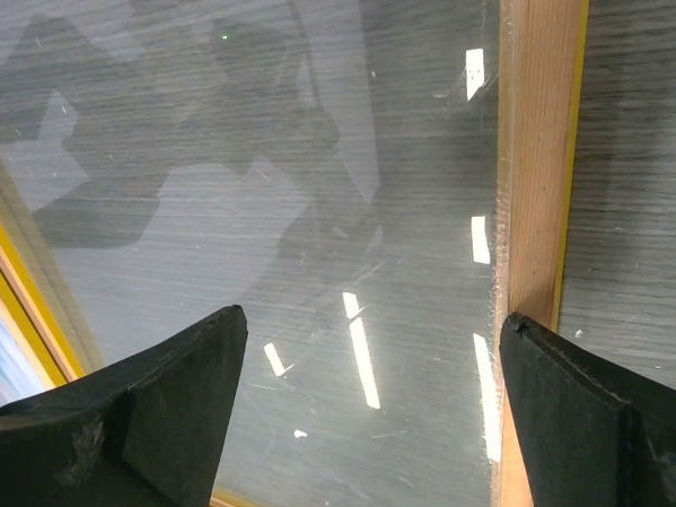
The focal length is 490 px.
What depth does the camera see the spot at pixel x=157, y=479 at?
Maybe 94 millimeters.
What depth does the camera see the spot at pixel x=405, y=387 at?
Maybe 213 millimeters.
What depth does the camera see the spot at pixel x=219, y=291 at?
Maybe 240 millimeters.
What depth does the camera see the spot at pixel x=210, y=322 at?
Maybe 130 millimeters.
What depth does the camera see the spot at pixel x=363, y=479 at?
Maybe 268 millimeters.
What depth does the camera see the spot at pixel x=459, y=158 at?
Maybe 148 millimeters.
